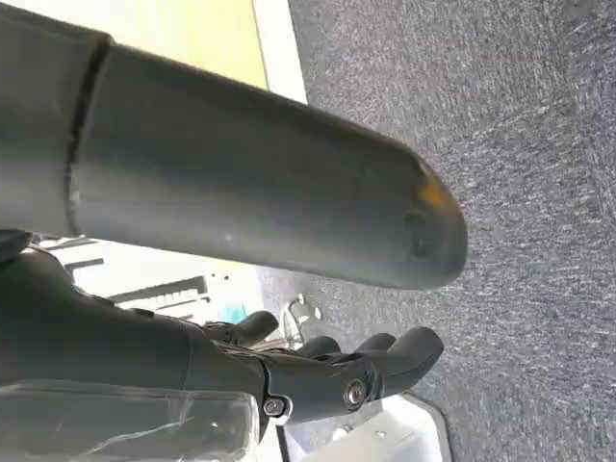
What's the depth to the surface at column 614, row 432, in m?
roughly 0.59 meters
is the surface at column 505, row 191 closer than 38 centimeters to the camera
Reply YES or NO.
NO
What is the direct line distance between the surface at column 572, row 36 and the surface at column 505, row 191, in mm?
roughly 247 millimeters
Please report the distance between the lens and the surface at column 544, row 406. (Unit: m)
roughly 0.70 meters
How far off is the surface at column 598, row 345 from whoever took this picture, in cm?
roughly 59 centimeters
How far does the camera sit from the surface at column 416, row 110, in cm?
roughly 87 centimeters
